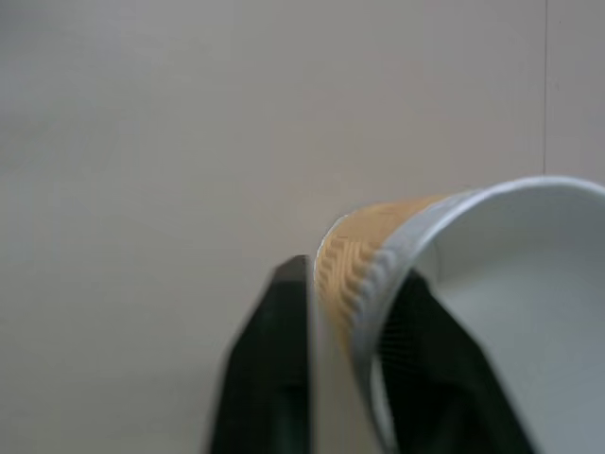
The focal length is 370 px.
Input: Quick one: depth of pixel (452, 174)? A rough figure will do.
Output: 0.18 m
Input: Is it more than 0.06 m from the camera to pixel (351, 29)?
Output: yes
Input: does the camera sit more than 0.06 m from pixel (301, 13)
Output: yes
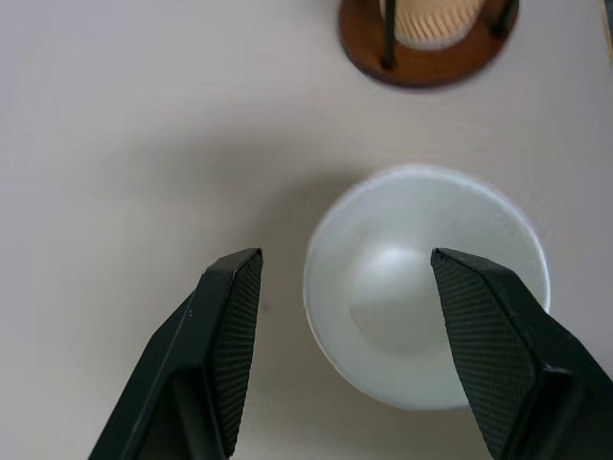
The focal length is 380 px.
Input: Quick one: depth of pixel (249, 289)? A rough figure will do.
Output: 0.09 m
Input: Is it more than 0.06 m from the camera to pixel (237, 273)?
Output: yes
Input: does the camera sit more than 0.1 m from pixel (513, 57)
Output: yes
